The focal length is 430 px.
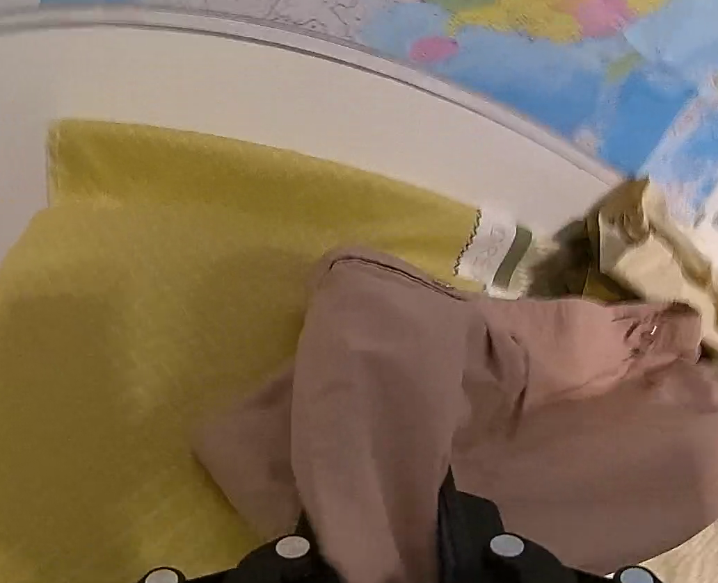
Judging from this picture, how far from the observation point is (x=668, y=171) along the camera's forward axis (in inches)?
15.92

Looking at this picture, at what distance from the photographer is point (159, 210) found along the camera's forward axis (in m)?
0.345

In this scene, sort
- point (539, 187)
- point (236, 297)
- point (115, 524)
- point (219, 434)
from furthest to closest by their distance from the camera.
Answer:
point (539, 187) → point (236, 297) → point (219, 434) → point (115, 524)

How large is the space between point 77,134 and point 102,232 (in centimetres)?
12.4

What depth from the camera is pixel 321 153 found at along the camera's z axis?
38.7 cm

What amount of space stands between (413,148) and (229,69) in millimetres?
184

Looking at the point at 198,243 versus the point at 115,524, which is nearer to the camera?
the point at 115,524

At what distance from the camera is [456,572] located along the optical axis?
69 millimetres

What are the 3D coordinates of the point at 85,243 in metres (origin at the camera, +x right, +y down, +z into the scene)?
(-0.206, -0.044, 0.277)

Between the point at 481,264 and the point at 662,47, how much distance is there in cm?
32.2

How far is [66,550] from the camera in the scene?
0.413 ft

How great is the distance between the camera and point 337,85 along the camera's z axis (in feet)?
1.139

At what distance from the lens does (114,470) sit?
0.535 feet

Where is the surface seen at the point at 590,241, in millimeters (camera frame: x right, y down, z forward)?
(252, -63, 427)

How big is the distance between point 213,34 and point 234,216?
167mm

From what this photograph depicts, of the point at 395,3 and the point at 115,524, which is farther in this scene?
the point at 395,3

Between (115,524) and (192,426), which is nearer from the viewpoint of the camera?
(115,524)

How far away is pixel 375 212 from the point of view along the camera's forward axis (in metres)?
0.409

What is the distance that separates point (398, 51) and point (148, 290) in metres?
0.273

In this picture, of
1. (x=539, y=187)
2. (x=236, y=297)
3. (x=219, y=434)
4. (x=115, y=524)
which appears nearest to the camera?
(x=115, y=524)

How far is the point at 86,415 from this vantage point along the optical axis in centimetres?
17.8

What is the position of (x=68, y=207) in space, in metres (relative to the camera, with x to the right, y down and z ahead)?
(-0.251, -0.082, 0.308)

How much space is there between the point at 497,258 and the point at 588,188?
5.39 inches
